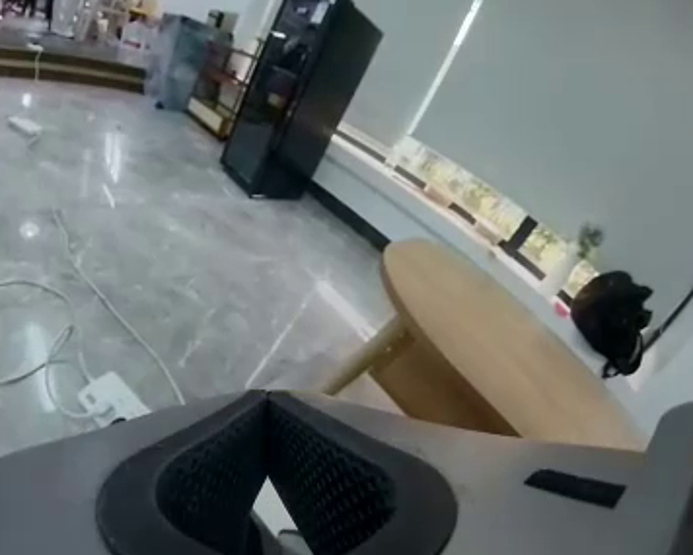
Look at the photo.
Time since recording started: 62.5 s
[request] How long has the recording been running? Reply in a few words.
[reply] 62.5 seconds
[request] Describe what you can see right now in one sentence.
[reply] A tilted view of a room with a shiny grey tiled floor, showing a light wooden table with rounded ends, a tall black cabinet, pale window blinds and white cables on the floor, with my gripper at the bottom.
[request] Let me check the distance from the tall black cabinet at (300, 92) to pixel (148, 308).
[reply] Approximately 110.1 centimetres
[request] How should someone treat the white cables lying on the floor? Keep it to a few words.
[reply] Step around them; don't yank them.
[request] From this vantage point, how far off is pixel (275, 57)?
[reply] Approximately 115.7 centimetres
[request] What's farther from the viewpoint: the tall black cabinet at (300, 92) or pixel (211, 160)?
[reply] Pixel (211, 160)
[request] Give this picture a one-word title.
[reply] Indoors
